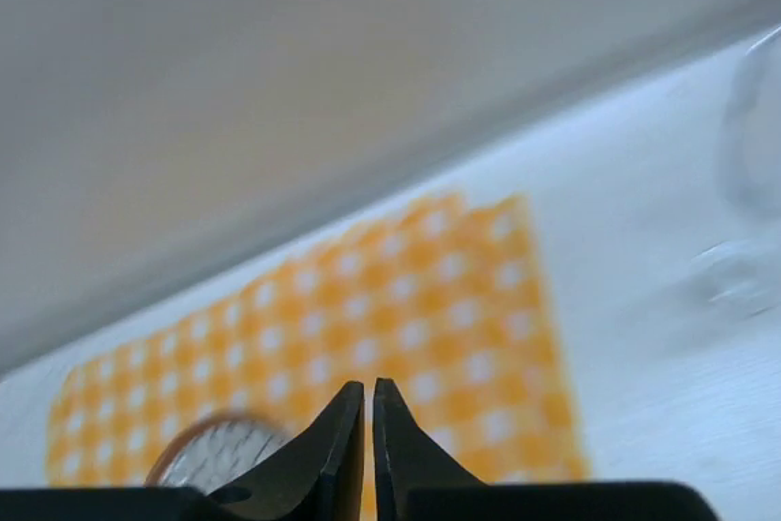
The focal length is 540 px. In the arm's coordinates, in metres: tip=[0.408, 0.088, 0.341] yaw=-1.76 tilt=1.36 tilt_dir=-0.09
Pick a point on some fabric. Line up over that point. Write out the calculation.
Fabric: at (427, 298)
Spot straight below the gripper: (552, 516)
Offset right in the image ≈ -0.089 m
Offset up in the image ≈ 0.203 m
Image right, in the arm's axes = (cos(yaw), sin(yaw)) = (cos(-1.76), sin(-1.76)) = (-0.188, -0.982)
Image up, in the arm's axes = (-sin(yaw), cos(yaw)) = (0.982, -0.188)
Move = offset right × image right + offset up × image up = -0.089 × (-0.188, -0.982) + 0.203 × (0.982, -0.188) = (0.216, 0.049) m
Target = tip + move = (0.408, 0.088) + (0.216, 0.049) = (0.624, 0.137) m
Length of the move = √(0.216² + 0.049²) = 0.221 m
Already lined up (within 0.02 m)? 0.221 ≥ 0.02, so no
